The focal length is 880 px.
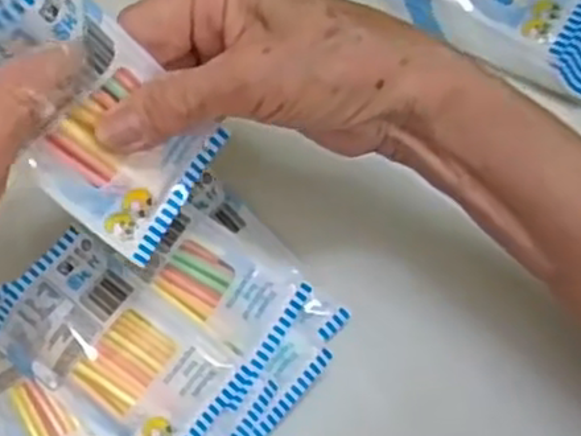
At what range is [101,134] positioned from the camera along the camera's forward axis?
0.313 metres

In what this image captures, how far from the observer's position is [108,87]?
314 millimetres

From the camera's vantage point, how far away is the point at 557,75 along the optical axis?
40.9 centimetres

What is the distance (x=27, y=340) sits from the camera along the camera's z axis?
378 mm

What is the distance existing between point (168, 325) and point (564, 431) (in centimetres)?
17.7

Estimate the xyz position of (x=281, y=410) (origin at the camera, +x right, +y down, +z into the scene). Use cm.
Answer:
(-0.4, 8.5, 38.0)

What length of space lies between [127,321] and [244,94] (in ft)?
0.418

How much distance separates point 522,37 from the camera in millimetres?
416

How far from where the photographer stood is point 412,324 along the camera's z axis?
40.6cm

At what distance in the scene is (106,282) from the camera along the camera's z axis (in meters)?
0.384

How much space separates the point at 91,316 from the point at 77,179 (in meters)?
0.083

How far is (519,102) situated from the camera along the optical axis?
1.029ft

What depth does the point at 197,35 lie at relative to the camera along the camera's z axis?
1.042 feet

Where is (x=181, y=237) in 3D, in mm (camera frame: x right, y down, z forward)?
(-48, 9, 388)

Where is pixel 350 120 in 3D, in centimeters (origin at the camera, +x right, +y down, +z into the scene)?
(2.1, -3.3, 31.4)
